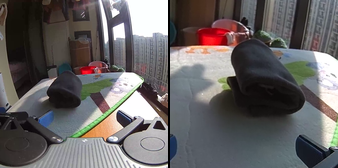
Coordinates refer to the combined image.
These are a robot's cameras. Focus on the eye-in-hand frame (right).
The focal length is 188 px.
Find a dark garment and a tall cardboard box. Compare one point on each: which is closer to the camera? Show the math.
Dark garment: at (266, 79), depth ~ 27.0 cm
Tall cardboard box: at (197, 1), depth ~ 191.9 cm
Comparison: 27.0 < 191.9
Closer to the camera: dark garment
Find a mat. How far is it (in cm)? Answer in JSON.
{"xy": [175, 121], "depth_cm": 26.0}
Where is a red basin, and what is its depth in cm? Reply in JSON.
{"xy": [211, 36], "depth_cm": 157.4}
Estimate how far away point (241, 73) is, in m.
0.285
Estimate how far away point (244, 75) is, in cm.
27.7
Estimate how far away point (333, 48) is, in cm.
112.0
